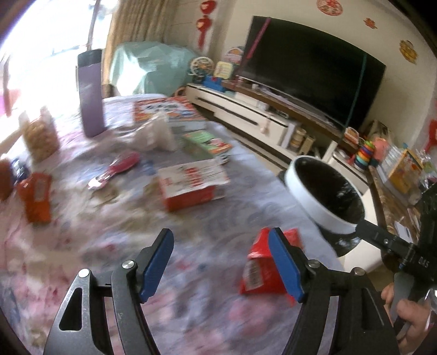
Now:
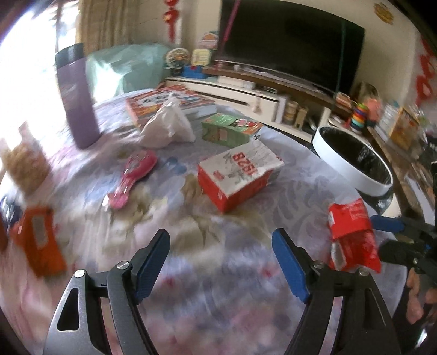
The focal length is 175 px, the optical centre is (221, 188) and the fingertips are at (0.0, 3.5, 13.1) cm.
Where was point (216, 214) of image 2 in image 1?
[163, 211]
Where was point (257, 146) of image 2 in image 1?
[212, 164]
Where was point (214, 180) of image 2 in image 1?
[163, 184]
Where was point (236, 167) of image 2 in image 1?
[185, 177]
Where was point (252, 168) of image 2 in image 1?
[200, 181]
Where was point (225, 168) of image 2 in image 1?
[176, 177]
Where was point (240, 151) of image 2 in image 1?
[196, 165]
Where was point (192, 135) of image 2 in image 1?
[173, 146]
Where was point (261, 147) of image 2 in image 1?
[215, 165]
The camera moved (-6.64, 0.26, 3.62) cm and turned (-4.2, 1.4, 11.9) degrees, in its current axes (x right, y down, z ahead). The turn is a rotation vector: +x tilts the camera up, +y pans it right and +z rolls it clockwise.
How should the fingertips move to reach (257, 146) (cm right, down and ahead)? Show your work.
Same point in image 1: (212, 164)
Lens distortion: small
Without the rotation = (212, 164) rotated by (4.2, -1.4, -11.9) degrees = (201, 154)
Disparity in x = 201 − 257 = -56 px
Pixels from centre = 201 − 221 = -20 px
Depth = (focal length × move right − pixels from centre × move ahead) ÷ disparity = (175 × (-6.64) − (-20) × 3.62) ÷ (-56) = (-1162 − (-72.4)) ÷ (-56) = -1089.6 ÷ (-56) = 19.5 cm
Right of the camera ≈ 4.1 cm
Down from the camera ≈ -4.9 cm
From the fingertips = (right, down, depth) − fingertips = (4.1, -4.9, 19.5) − (0.0, 3.5, 13.1) = (4.1, -8.4, 6.4) cm
Between the fingers? no
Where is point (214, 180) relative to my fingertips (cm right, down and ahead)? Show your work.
Same point in image 1: (163, 184)
Lens distortion: small
Without the rotation = (163, 184) rotated by (4.2, -1.4, -11.9) degrees = (157, 184)
Disparity in x = 157 − 214 = -57 px
Pixels from centre = 157 − 221 = -64 px
Depth = (focal length × move right − pixels from centre × move ahead) ÷ disparity = (175 × (-6.64) − (-64) × 3.62) ÷ (-57) = (-1162 − (-231.68)) ÷ (-57) = -930.32 ÷ (-57) = 16.3 cm
Right of the camera = (x − centre x) × depth ÷ focal length = (214 − 221) × 16.3 ÷ 175 = -0.7 cm
Down from the camera = (y − centre y) × depth ÷ focal length = (180 − 188) × 16.3 ÷ 175 = -0.7 cm
From the fingertips = (right, down, depth) − fingertips = (-0.7, -0.7, 16.3) − (0.0, 3.5, 13.1) = (-0.7, -4.2, 3.2) cm
Between the fingers? no
